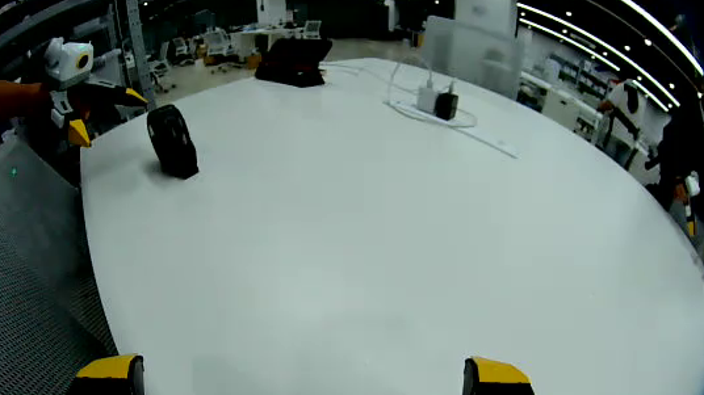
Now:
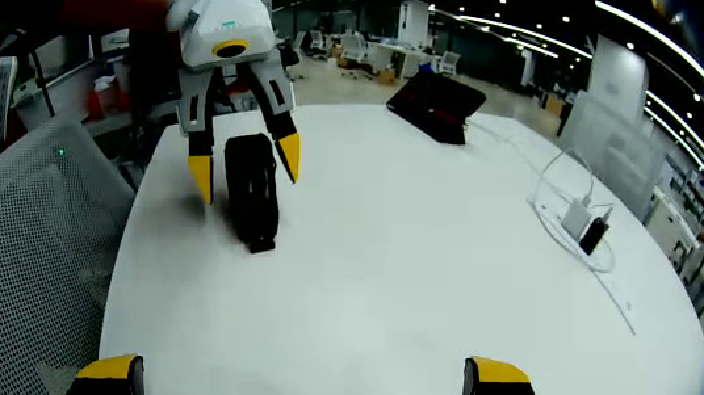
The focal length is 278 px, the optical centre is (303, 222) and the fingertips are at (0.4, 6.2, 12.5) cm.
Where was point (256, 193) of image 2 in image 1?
[178, 137]
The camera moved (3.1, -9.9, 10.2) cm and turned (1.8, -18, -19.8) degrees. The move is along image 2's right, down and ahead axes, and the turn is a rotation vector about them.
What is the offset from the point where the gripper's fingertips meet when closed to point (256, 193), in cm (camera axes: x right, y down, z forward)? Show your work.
In image 1: (178, 137)
Lens distortion: too large to triangulate
Depth by eye ≈ 24.2 cm
Right of the camera = (x − centre x) × depth / focal length = (256 − 303) × 24.2 / 278 = -4.1 cm
Down from the camera = (y − centre y) × depth / focal length = (193 − 222) × 24.2 / 278 = -2.5 cm
From the fingertips = (right, down, depth) − fingertips = (-4.1, -2.5, 24.2) − (0.4, 6.2, 12.5) = (-4.5, -8.7, 11.7) cm
Would closing now pinch that exact spot? no
